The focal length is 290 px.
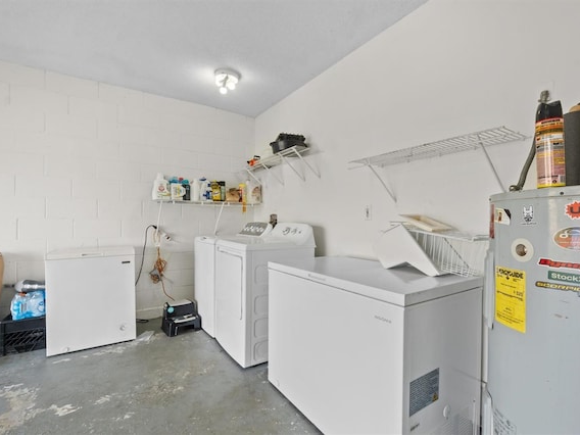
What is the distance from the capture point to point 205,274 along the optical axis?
287 cm

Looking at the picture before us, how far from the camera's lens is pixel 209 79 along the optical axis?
113 inches

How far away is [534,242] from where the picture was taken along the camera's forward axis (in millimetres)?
878

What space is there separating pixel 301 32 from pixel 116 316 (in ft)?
9.21

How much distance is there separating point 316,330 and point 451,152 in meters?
1.25

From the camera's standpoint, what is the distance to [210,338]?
9.12 ft

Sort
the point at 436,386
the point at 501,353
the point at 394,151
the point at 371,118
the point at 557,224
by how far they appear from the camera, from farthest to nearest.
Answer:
the point at 371,118
the point at 394,151
the point at 436,386
the point at 501,353
the point at 557,224

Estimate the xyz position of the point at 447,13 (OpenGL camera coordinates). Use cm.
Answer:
(91, 117, -162)

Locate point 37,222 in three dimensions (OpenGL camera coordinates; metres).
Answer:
(-2.32, -0.04, -2.80)

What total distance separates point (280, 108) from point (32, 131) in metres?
2.34

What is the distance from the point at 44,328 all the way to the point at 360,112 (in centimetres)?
316

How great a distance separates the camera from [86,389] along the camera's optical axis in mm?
1983

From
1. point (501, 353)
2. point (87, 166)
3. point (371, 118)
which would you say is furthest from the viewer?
point (87, 166)

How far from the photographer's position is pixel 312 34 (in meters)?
2.11

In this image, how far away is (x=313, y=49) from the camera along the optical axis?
7.53 ft

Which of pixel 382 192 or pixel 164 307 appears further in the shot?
pixel 164 307

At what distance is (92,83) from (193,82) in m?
1.00

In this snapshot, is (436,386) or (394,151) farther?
(394,151)

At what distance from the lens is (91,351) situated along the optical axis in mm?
2541

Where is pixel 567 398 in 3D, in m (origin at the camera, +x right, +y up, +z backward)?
(0.80, -0.52, -0.79)

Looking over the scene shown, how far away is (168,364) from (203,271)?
34.4 inches

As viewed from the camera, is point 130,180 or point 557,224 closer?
point 557,224

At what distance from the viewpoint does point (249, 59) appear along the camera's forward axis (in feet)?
8.15
